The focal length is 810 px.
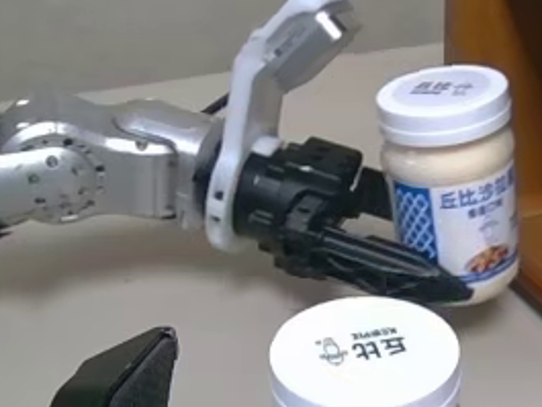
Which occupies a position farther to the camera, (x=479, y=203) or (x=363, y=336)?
(x=479, y=203)

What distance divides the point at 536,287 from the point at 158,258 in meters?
0.198

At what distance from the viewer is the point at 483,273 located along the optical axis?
1.082ft

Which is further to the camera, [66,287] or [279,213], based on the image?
[66,287]

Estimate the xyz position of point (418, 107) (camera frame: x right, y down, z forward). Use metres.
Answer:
(0.057, -0.037, 0.315)

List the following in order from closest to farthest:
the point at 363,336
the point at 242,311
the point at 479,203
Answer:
1. the point at 363,336
2. the point at 479,203
3. the point at 242,311

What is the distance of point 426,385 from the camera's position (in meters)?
0.202

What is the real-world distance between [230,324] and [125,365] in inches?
11.26

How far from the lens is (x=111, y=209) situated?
1.256 ft

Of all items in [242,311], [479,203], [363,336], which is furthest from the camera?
[242,311]

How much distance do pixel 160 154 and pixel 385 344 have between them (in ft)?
0.591

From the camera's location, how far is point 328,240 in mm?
348

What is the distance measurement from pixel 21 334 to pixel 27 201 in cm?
6.4

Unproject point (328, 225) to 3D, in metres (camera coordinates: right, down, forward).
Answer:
(0.025, 0.010, 0.354)

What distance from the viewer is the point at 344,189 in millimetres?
357

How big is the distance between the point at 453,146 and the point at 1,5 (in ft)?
2.363

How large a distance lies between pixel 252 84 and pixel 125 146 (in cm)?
6.3

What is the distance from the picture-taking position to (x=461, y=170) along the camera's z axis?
31.2 centimetres

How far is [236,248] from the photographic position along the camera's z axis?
0.381 m

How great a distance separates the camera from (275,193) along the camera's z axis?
36.1 cm

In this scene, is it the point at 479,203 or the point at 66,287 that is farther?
the point at 66,287

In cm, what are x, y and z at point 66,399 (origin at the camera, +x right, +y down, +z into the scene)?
(-2.2, 2.1, 8.5)

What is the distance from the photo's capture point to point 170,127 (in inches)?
14.92
